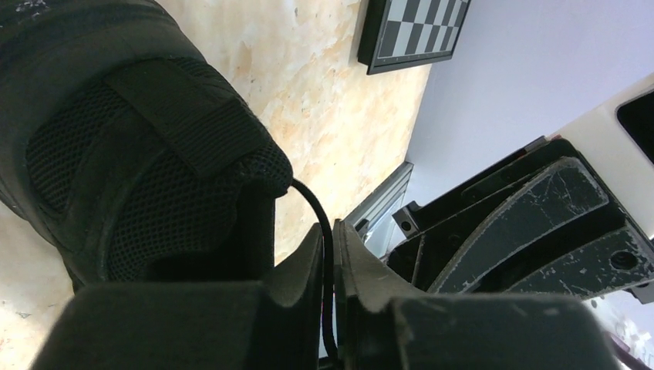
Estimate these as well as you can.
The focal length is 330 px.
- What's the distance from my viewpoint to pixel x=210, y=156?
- 7.9 centimetres.
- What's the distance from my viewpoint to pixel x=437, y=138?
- 69.1 centimetres.
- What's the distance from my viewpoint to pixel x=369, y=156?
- 50.2 centimetres.
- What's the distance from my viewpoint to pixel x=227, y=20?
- 19.5 centimetres.
